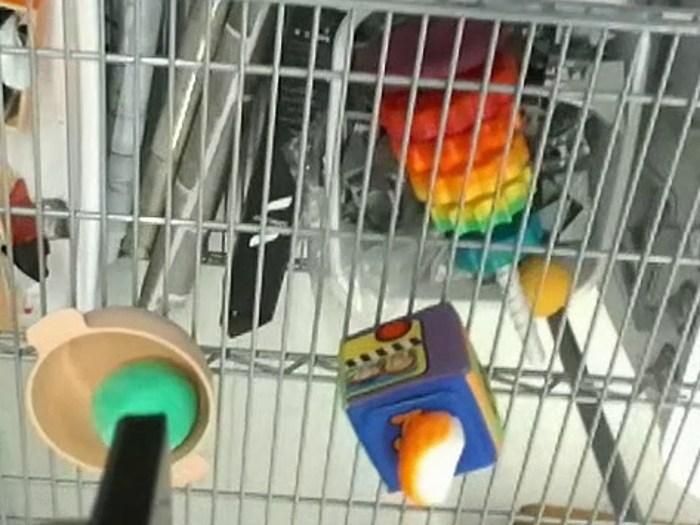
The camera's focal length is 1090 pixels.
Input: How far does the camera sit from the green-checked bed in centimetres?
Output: no green-checked bed in this image
Input: Kindly provide the distance between pixel [629, 11] and the bowl seen at [67, 376]. Use centimetres.
Output: 41.5 centimeters
